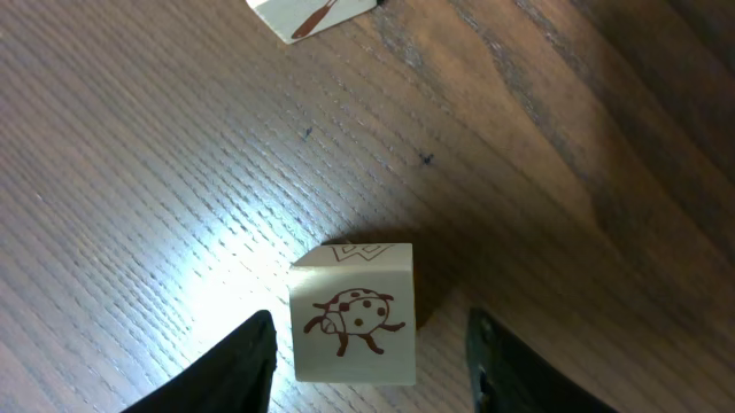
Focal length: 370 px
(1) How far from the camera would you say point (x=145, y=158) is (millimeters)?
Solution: 127
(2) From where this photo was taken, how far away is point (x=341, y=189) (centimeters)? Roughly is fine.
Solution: 12
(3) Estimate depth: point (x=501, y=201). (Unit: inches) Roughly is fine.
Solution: 4
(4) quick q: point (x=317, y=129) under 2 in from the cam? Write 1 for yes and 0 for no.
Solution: 0
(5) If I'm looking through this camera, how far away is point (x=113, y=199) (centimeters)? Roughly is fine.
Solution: 13
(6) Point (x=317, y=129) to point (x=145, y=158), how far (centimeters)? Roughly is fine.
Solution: 6
